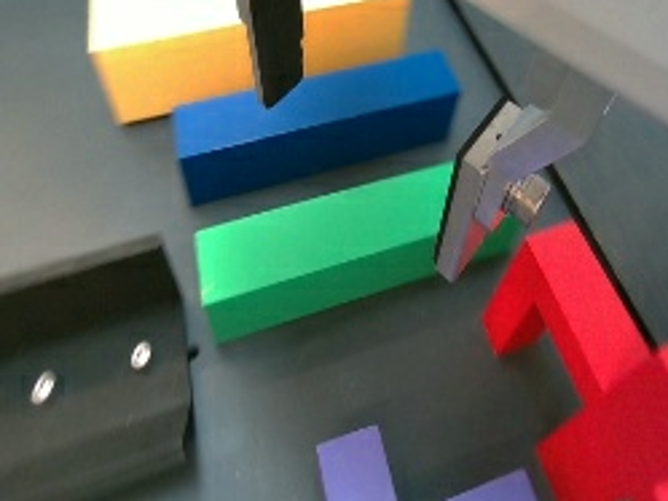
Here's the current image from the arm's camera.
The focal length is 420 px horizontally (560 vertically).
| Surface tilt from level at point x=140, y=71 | 90° |
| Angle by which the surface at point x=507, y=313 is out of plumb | 0° |
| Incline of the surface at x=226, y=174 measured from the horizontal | 90° |
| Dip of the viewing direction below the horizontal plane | 56° |
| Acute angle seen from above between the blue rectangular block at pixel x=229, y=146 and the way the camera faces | 69° |
